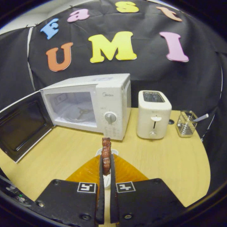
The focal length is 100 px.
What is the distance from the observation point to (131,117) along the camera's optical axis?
1.878 ft

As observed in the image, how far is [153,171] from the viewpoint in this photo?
26.0 centimetres

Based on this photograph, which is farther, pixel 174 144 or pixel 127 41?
pixel 127 41

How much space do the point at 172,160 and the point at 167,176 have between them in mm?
85

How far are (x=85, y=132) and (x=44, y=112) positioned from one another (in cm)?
24.7

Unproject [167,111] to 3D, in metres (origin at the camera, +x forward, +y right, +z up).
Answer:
(0.340, 0.203, 0.010)

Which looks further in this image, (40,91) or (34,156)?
(40,91)

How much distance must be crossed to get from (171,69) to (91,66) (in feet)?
1.96

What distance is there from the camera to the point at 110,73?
697 mm

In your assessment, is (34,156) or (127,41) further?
(127,41)

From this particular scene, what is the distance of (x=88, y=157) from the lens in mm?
325

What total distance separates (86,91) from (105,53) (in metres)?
0.50

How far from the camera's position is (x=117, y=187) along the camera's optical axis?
5.8cm

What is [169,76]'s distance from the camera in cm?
59.2

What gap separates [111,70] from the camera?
0.68 metres

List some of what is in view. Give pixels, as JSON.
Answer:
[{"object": "white dish", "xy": [106, 180]}]

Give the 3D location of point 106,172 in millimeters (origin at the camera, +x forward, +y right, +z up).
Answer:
(99, -6, -78)

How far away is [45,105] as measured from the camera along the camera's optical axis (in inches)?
16.99
